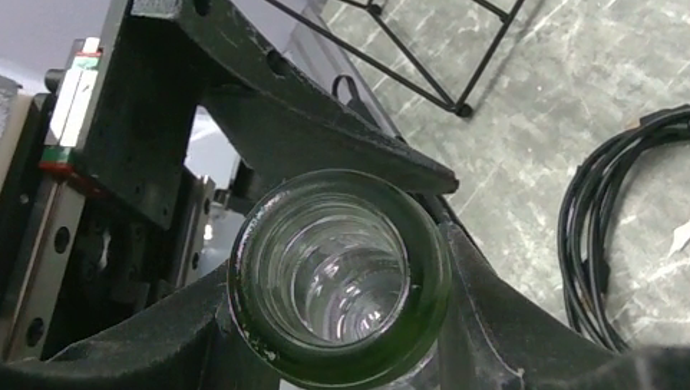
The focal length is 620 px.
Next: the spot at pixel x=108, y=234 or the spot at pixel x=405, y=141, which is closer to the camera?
The spot at pixel x=108, y=234.
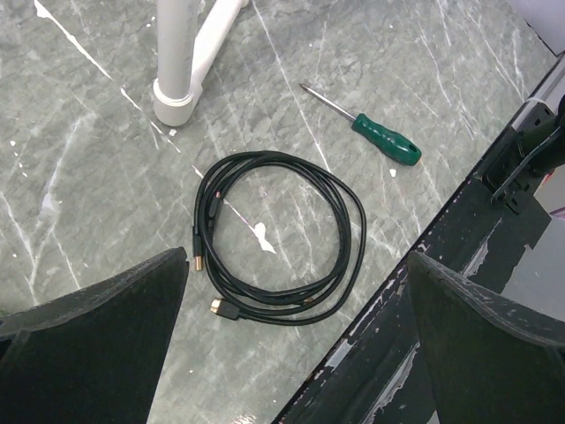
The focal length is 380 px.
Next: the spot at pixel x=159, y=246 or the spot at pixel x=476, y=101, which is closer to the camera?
The spot at pixel x=159, y=246.
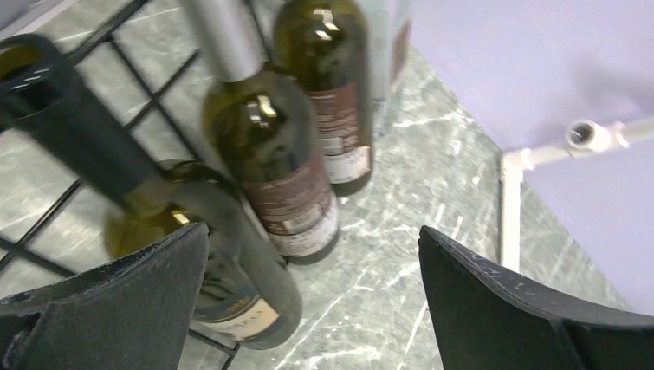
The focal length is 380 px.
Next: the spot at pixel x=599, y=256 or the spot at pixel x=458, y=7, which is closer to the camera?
The spot at pixel x=458, y=7.
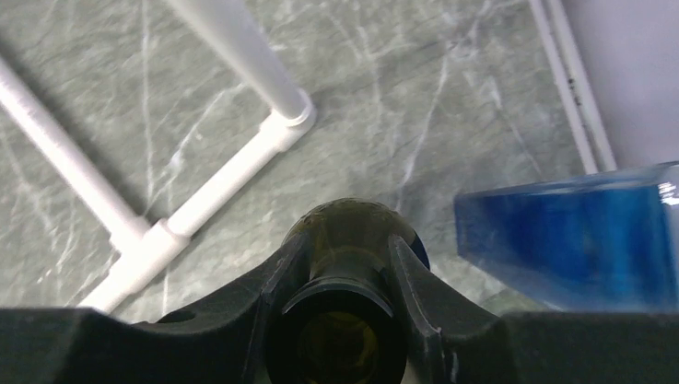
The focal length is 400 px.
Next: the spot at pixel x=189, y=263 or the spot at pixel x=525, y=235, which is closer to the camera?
The spot at pixel x=525, y=235.
